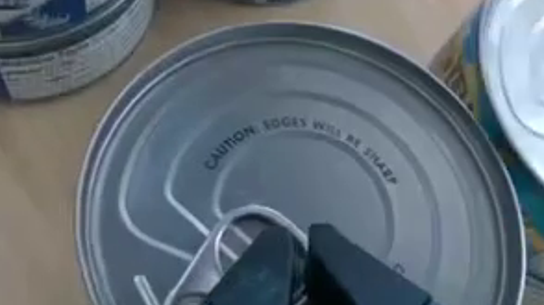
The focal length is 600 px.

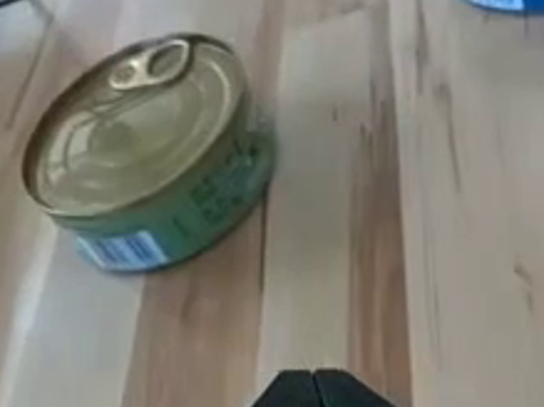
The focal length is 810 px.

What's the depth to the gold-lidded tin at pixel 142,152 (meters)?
approx. 0.255 metres
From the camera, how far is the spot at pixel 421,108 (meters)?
approx. 0.272 metres
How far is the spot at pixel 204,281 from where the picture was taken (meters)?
approx. 0.258 metres
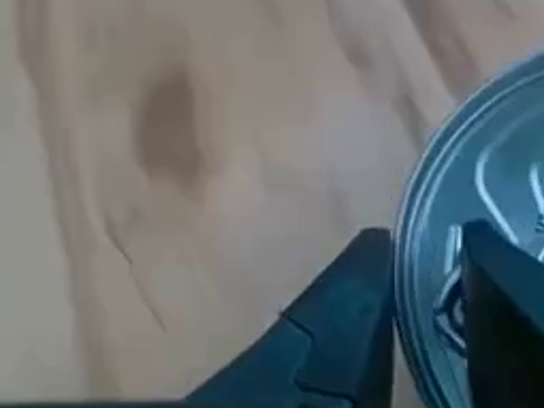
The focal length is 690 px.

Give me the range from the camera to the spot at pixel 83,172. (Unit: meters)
approx. 0.161 metres
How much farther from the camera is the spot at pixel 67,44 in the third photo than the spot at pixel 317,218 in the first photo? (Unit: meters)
0.062 metres
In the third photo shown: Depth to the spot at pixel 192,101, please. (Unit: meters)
approx. 0.162 metres
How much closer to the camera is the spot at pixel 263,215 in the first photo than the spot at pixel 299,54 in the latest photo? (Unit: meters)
0.048 metres
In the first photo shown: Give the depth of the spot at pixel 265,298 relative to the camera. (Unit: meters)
approx. 0.076 metres
